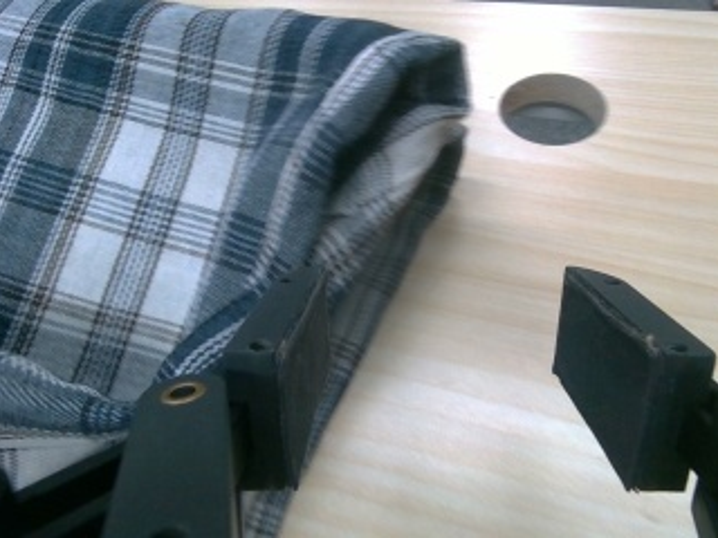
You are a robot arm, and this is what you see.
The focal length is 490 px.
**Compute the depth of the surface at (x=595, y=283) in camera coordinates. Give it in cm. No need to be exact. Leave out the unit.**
9

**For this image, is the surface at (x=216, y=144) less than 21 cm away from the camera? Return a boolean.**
true

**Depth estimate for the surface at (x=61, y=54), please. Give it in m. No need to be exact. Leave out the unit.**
0.18

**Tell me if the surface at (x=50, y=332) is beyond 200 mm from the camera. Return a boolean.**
false

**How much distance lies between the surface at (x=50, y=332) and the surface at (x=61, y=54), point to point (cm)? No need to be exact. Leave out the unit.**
10

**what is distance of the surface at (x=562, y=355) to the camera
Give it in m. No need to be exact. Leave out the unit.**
0.11

